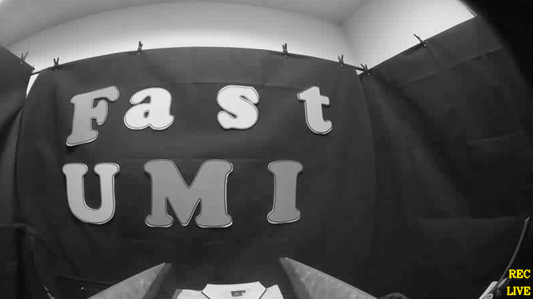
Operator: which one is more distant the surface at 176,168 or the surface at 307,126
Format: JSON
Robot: {"value": "surface at 307,126"}
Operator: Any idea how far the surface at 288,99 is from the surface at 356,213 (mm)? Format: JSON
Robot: {"value_mm": 777}
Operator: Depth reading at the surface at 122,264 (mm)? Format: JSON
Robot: {"value_mm": 692}
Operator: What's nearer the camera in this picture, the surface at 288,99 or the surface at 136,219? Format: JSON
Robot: {"value": "surface at 136,219"}
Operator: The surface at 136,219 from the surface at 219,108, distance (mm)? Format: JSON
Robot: {"value_mm": 696}
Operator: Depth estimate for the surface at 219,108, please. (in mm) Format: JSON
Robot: {"value_mm": 990}
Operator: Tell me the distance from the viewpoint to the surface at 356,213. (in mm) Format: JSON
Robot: {"value_mm": 1064}
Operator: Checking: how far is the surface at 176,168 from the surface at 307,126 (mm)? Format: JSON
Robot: {"value_mm": 672}
